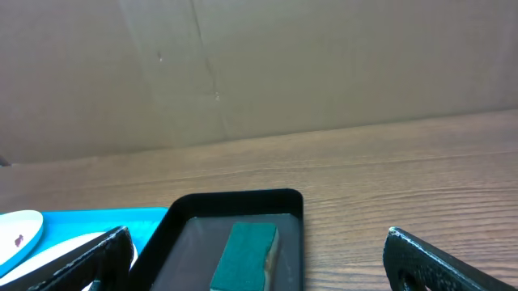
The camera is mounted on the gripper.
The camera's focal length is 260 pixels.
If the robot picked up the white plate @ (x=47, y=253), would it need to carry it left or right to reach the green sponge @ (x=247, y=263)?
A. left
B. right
B. right

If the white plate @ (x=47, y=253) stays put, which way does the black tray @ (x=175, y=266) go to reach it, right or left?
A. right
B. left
B. left

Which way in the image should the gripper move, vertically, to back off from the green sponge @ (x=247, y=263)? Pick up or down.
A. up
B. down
A. up

